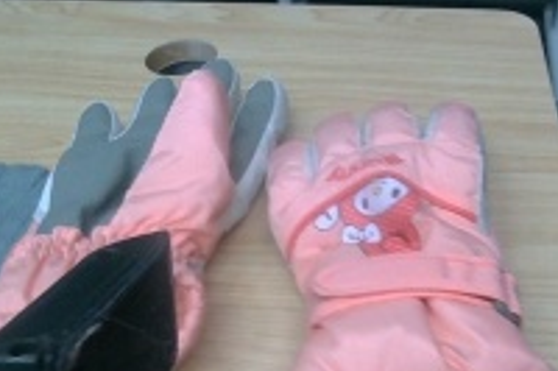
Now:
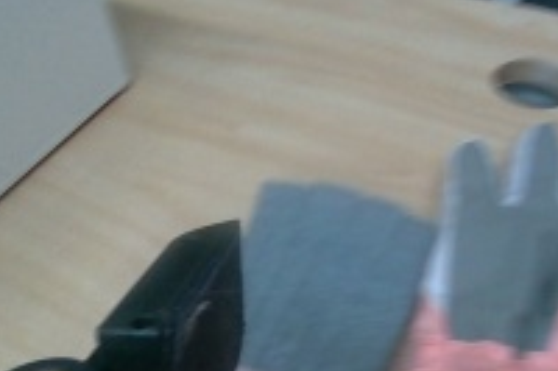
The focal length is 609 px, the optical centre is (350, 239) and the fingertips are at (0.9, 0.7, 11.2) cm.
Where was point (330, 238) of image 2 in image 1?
out of view
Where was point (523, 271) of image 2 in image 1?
[105, 179]
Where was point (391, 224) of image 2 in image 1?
[32, 179]
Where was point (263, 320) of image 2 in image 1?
out of view
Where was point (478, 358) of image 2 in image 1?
[52, 241]
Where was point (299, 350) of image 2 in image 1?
out of view
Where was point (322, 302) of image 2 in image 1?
out of view
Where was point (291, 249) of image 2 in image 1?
out of view
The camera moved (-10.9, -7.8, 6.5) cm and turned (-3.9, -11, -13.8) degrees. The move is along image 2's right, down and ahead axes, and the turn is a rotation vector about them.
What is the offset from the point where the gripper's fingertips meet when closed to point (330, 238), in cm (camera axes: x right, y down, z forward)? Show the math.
Match in image 1: out of view, so can't triangulate
Estimated depth ≈ 26.8 cm
Right of the camera = (x − centre x) × depth ÷ focal length = (330 − 350) × 26.8 ÷ 609 = -0.9 cm
Down from the camera = (y − centre y) × depth ÷ focal length = (238 − 239) × 26.8 ÷ 609 = 0.0 cm
Offset = (right, down, depth) − fingertips = (-0.9, 0.0, 26.8) − (0.9, 0.7, 11.2) = (-1.8, -0.7, 15.6) cm
Between the fingers? no
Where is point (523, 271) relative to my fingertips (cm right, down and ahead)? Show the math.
Match in image 1: (105, 179)
Lens distortion: small
Without the rotation = (105, 179) rotated by (3.9, 11, 13.8) degrees = (254, 100)
Disparity in x = 254 − 523 = -269 px
Pixels from centre = 254 − 350 = -96 px
Depth = (focal length × move right − pixels from centre × move ahead) ÷ disparity = (609 × (-10.9) − (-96) × 6.5) ÷ (-269) = (-6638.1 − (-624)) ÷ (-269) = -6014.1 ÷ (-269) = 22.4 cm
Right of the camera = (x − centre x) × depth ÷ focal length = (523 − 350) × 22.4 ÷ 609 = 6.4 cm
Down from the camera = (y − centre y) × depth ÷ focal length = (271 − 239) × 22.4 ÷ 609 = 1.2 cm
Offset = (right, down, depth) − fingertips = (6.4, 1.2, 22.4) − (0.9, 0.7, 11.2) = (5.5, 0.5, 11.2) cm
Between the fingers? no
